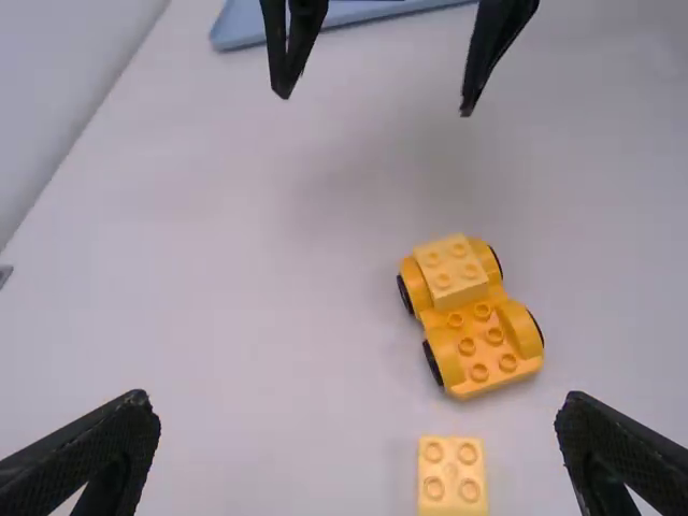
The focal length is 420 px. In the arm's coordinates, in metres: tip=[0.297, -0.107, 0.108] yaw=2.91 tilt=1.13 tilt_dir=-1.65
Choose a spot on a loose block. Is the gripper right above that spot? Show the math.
Loose block: pixel (453, 475)
Going straight down, the gripper lands at: (442, 496)
Gap right in the picture ≈ 0.005 m
Gap up in the picture ≈ 0.007 m
Picture right, in the arm's axes = (cos(yaw), sin(yaw)) = (cos(2.91), sin(2.91)) = (-0.973, 0.230)
Picture up, in the arm's axes = (-sin(yaw), cos(yaw)) = (-0.230, -0.973)
Move = gap right × picture right + gap up × picture up = 0.005 × (-0.973, 0.230) + 0.007 × (-0.230, -0.973) = (-0.006, -0.006) m
Target = tip + move = (0.297, -0.107) + (-0.006, -0.006) = (0.291, -0.113) m
Distance to move = √((-0.006)² + (-0.006)²) = 0.008 m
Lined up (within 0.02 m)? 0.008 < 0.02, so yes
